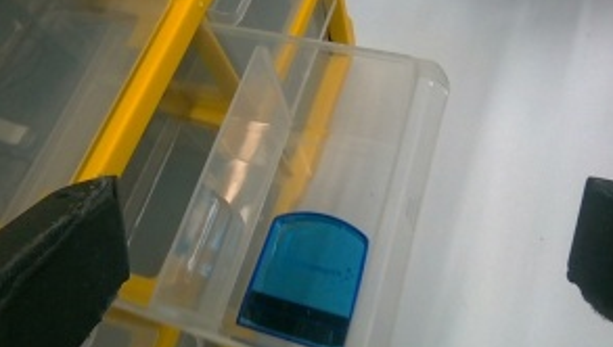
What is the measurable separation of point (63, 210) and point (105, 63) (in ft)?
0.329

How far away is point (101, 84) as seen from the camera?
157 mm

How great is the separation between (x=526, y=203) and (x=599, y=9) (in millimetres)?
191

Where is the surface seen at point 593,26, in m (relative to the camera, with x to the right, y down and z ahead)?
(0.242, -0.125, 0.378)

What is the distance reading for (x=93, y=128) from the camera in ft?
0.512

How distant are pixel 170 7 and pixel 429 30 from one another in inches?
11.54

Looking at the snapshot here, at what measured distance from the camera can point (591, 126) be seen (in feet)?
1.137

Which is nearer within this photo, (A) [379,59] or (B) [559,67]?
(A) [379,59]

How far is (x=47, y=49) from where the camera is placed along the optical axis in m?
0.138

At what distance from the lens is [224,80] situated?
23.0cm

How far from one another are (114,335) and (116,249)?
13.0cm

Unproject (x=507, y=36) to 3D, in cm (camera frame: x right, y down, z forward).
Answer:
(17.5, -12.0, 39.2)

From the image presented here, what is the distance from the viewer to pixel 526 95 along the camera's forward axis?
0.368 meters

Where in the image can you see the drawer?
(388,122)

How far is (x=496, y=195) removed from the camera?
0.342 meters

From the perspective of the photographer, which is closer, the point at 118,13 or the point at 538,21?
the point at 118,13

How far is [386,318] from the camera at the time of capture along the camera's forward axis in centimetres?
14.5

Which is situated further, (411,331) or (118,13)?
(411,331)
